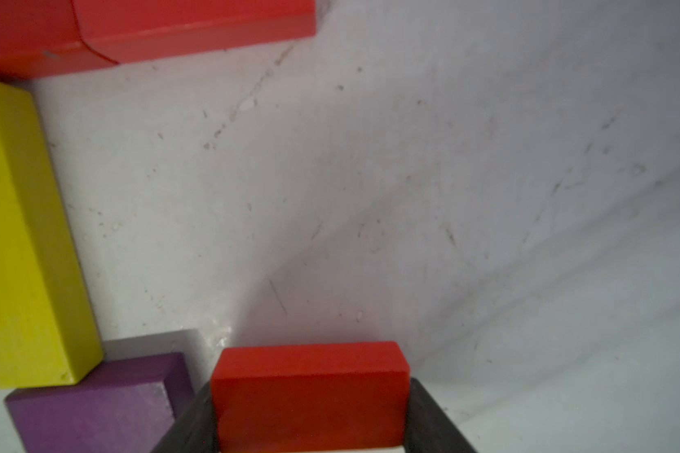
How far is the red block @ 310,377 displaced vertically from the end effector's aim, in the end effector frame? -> Around 1.6 centimetres up, I think.
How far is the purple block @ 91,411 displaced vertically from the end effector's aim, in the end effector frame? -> Around 0.4 centimetres down, I think.
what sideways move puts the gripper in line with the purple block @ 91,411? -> 7.6 centimetres left, roughly.
